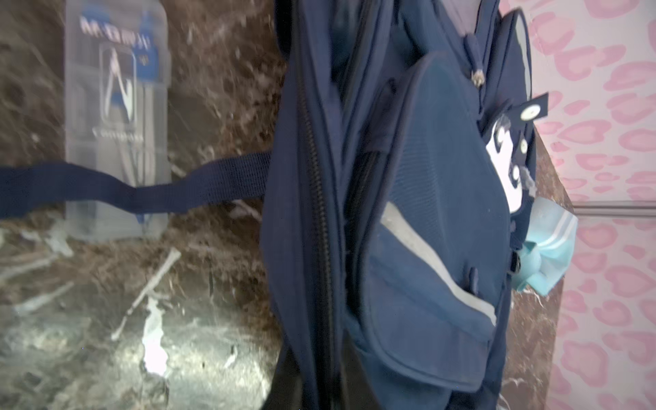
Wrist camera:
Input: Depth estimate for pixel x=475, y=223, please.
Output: 20 centimeters
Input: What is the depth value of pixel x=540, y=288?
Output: 34 centimeters
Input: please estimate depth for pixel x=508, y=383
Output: 43 centimeters
